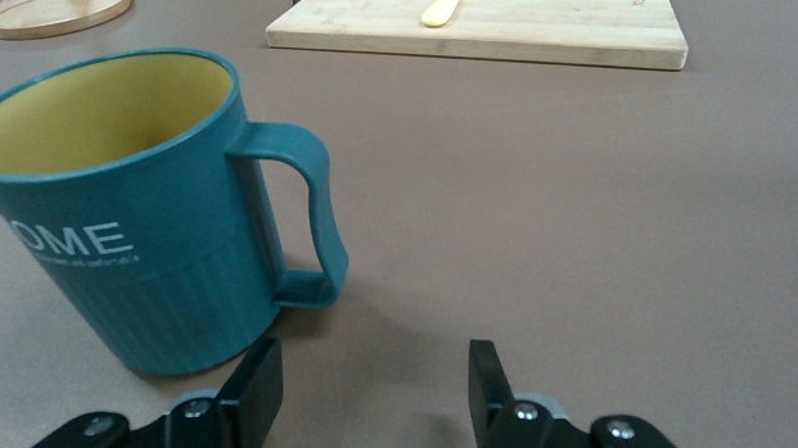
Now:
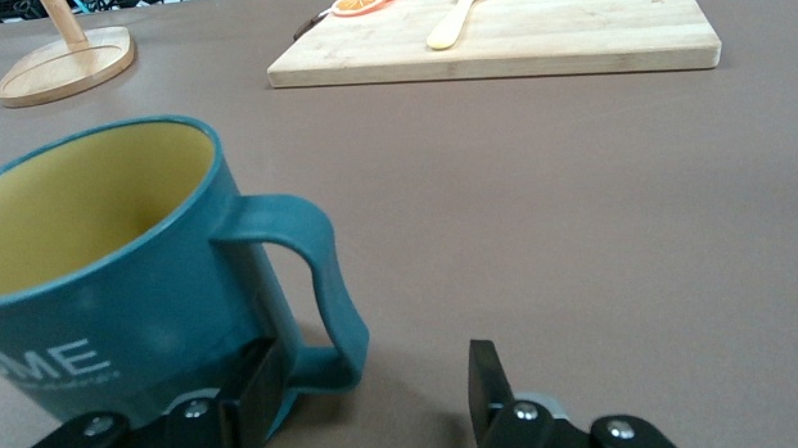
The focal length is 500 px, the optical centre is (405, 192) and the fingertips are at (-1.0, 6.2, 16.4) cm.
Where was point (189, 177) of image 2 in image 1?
[207, 102]
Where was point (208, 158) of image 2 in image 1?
[227, 87]
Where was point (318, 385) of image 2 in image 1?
[299, 300]
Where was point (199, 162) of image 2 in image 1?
[217, 90]
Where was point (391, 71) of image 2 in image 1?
[384, 42]
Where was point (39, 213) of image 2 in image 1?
[62, 124]
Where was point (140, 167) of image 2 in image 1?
[157, 93]
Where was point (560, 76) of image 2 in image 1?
[542, 63]
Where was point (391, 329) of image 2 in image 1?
[367, 264]
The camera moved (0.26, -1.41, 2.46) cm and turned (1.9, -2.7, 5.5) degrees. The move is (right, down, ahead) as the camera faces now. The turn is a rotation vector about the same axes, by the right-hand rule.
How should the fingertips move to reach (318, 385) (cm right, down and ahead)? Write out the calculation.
Match in image 1: (299, 300)
Lens distortion: small
Corrected for the turn = (299, 300) rotated by (-1.9, 2.7, -5.5) degrees = (334, 325)
Parallax in y = 325 - 385 = -60 px
Pixels from centre = 325 - 192 = 133 px
Depth = (focal length · move down - pixels from centre · move ahead) / parallax = (500 · (-1.41) - 133 · 2.46) / (-60) = (-705 - 327.18) / (-60) = -1032.18 / (-60) = 17.2 cm
Right of the camera = (x - centre x) · depth / focal length = (318 - 405) · 17.2 / 500 = -3.0 cm
Down from the camera = (y - centre y) · depth / focal length = (385 - 192) · 17.2 / 500 = 6.6 cm
From the fingertips = (right, down, depth) - fingertips = (-3.0, 6.6, 17.2) - (-1.0, 6.2, 16.4) = (-2.0, 0.4, 0.8) cm
Would closing now pinch that exact spot? maybe
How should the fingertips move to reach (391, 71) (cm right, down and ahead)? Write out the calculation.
Match in image 1: (384, 42)
Lens distortion: small
Corrected for the turn = (384, 42) rotated by (-1.9, 2.7, -5.5) degrees = (394, 62)
Parallax in y = 62 - 71 = -9 px, too small to triangulate
Estimated depth ≈ 38.0 cm
Right of the camera = (x - centre x) · depth / focal length = (391 - 405) · 38.0 / 500 = -1.1 cm
Down from the camera = (y - centre y) · depth / focal length = (71 - 192) · 38.0 / 500 = -9.2 cm
From the fingertips = (right, down, depth) - fingertips = (-1.1, -9.2, 38.0) - (-1.0, 6.2, 16.4) = (-0.1, -15.4, 21.6) cm
Would closing now pinch that exact spot? no
